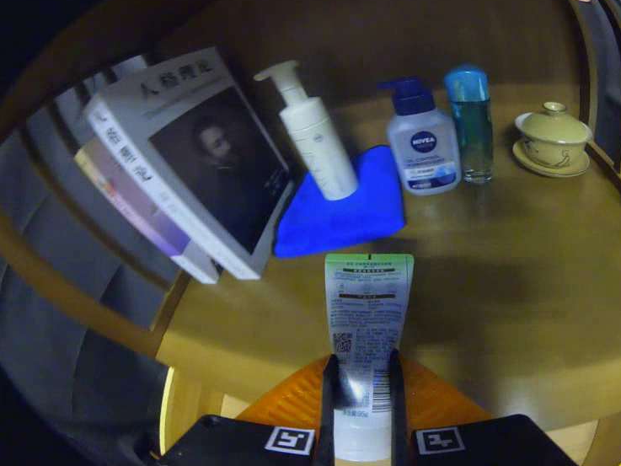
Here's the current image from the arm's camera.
[request] Pick the farther one: the spot at pixel (163, 201) or the tube seen at (367, 313).
[reply] spot at pixel (163, 201)
[request] Give me the range from the camera to the countertop seen at (540, 286). [centimeters] Number only.
[reply] 14.4
[request] How far does the spot at pixel (262, 159) lie from the point of view of this shot, in centimeters? Number only.
[reply] 31.0
[request] From the camera, how far is the spot at pixel (269, 346), in centimeters? Number only.
[reply] 22.4
[request] checking depth order, the spot at pixel (450, 406) or the spot at pixel (421, 275) nearer the camera?
[reply] spot at pixel (450, 406)
[request] I want to know how far the spot at pixel (329, 188) is from the camera. [centimeters] Number only.
[reply] 28.7
